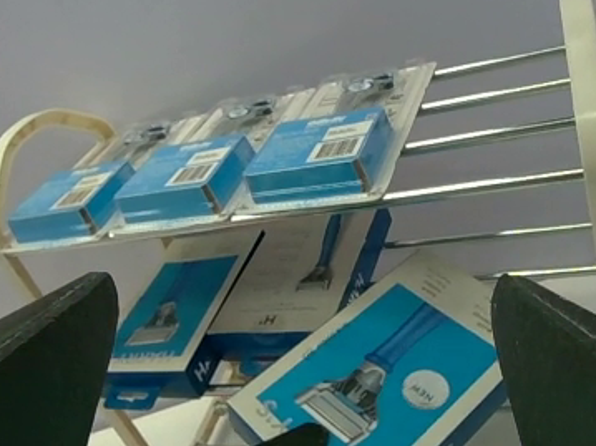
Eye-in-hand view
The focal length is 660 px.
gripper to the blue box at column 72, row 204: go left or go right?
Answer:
The answer is left.
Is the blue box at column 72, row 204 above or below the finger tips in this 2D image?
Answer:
In the 2D image, the blue box at column 72, row 204 is above the finger tips.
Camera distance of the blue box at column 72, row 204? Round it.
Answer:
47 centimetres, roughly.
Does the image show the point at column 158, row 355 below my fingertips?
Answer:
Yes.
